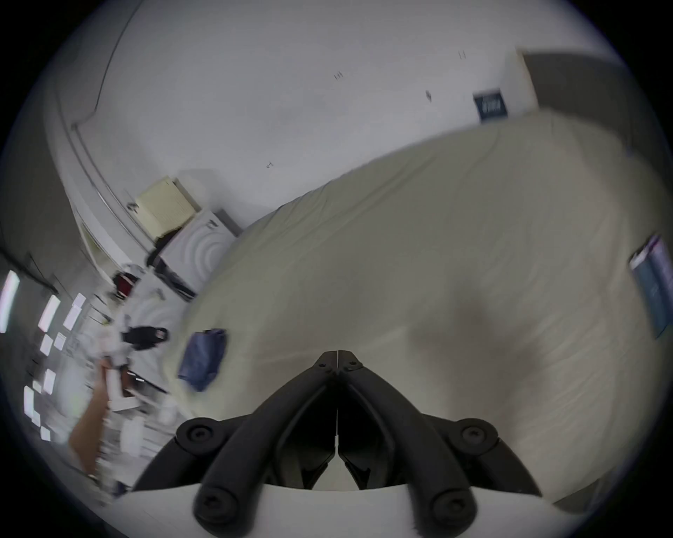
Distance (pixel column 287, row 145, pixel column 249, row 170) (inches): 13.9
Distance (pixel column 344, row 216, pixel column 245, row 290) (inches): 15.9
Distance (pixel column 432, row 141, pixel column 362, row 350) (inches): 33.3
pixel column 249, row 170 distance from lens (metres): 1.164
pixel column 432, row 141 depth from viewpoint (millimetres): 665
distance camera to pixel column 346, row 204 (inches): 25.2
